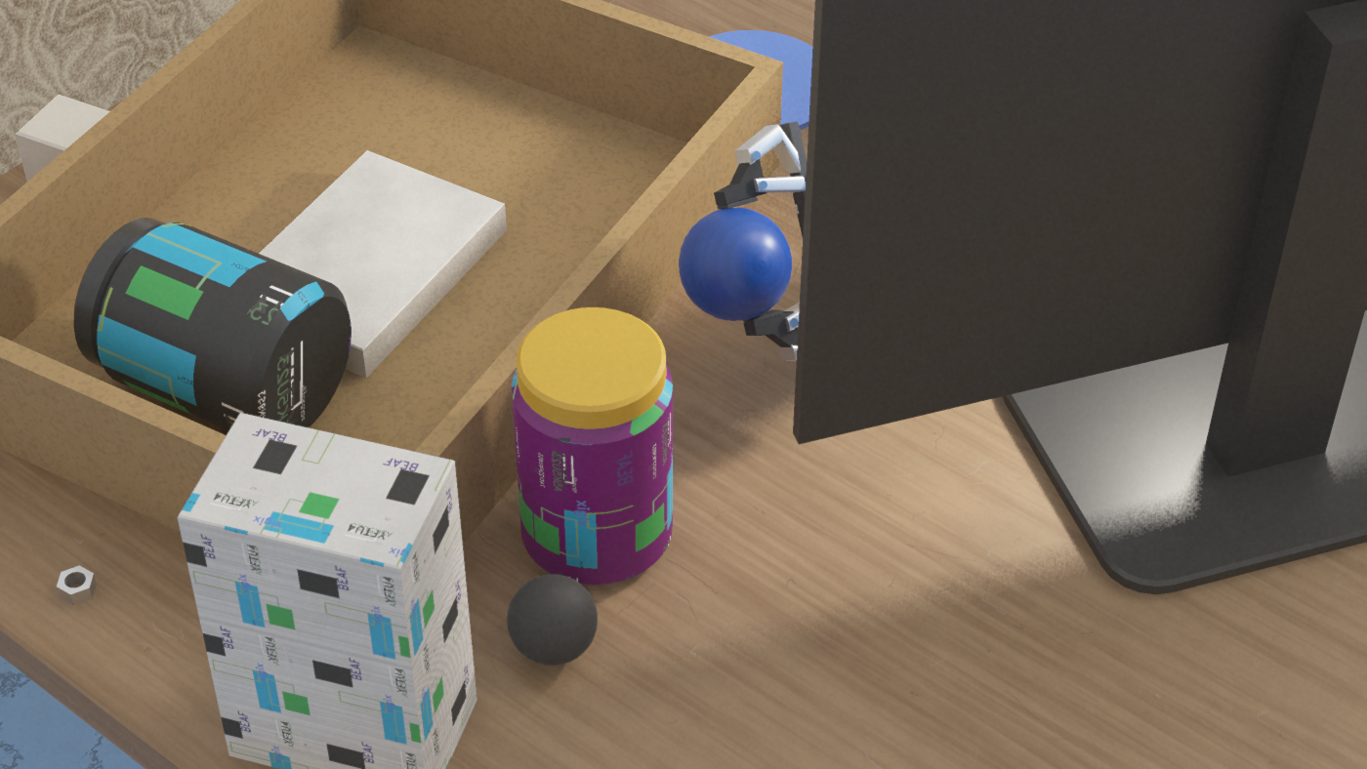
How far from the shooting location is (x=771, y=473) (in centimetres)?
122.2

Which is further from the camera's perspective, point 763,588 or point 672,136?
point 672,136

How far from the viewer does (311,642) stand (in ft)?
3.323

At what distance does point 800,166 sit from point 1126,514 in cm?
23.8

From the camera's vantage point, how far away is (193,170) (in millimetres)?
1381

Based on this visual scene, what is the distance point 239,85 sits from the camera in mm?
1392

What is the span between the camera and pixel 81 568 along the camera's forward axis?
1.164 m

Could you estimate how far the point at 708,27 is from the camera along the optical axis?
1.490 meters

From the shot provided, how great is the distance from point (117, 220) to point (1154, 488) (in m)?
0.585

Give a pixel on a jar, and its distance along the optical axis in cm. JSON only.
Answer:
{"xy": [594, 445], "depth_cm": 109.2}

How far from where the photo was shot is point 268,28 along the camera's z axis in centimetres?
139.7

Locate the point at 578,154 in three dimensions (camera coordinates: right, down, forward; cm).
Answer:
(-6.1, -13.4, 139.7)

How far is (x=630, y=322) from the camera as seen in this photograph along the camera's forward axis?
1120 millimetres

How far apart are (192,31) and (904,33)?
1.098m

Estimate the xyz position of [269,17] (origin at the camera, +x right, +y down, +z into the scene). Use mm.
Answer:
(-242, -214, 1393)

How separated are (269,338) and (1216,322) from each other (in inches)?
18.18

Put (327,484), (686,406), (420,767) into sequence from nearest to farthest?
1. (327,484)
2. (420,767)
3. (686,406)
